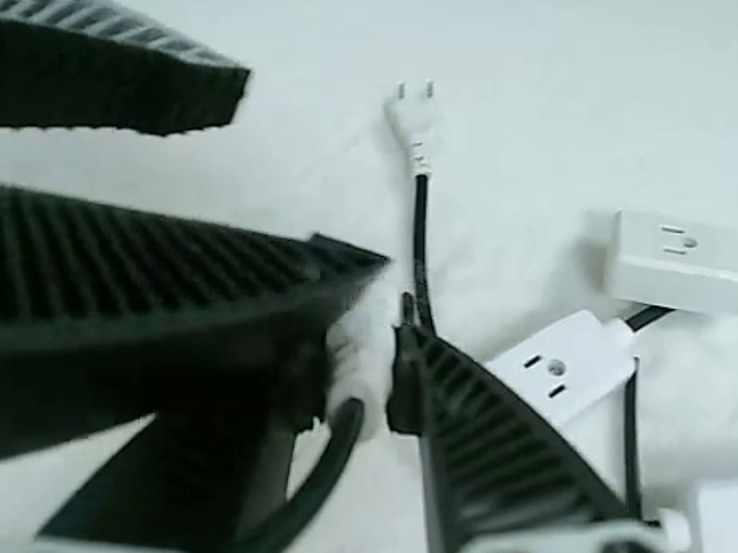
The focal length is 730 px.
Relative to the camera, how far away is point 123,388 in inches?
3.25

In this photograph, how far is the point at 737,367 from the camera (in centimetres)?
25.5

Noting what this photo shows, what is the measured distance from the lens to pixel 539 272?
0.279m

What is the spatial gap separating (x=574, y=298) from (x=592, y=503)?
192 mm

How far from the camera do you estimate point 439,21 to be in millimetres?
357

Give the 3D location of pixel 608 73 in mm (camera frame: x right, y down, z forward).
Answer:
(109, -93, 330)

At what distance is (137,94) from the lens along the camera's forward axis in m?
0.103

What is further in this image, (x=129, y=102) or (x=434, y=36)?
(x=434, y=36)

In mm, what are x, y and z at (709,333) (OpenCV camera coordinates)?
(120, 20, 262)

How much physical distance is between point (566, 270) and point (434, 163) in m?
0.073

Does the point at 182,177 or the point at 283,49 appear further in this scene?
the point at 283,49

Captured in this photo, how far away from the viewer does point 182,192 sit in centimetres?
31.6

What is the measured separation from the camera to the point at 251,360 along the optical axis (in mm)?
101

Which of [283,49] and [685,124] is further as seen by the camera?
[283,49]

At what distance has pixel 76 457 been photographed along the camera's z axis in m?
0.258

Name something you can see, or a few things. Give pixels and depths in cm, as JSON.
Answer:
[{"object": "loose white two-prong plug", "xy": [410, 111], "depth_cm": 31.5}]

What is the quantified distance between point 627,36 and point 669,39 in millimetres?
19

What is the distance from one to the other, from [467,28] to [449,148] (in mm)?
78
